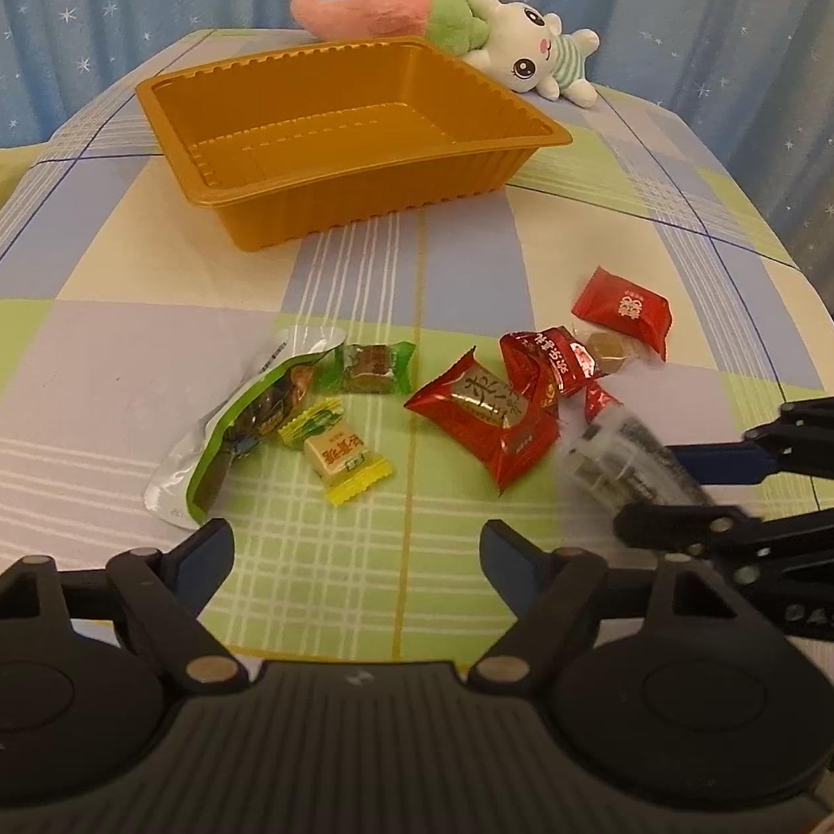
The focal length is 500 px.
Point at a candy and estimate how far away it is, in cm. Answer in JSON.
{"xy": [476, 407], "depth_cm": 21.2}
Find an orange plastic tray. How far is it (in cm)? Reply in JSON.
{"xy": [295, 142], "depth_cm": 37.1}
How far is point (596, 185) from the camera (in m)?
0.391
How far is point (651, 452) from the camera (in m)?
0.179
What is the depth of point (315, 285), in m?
0.285
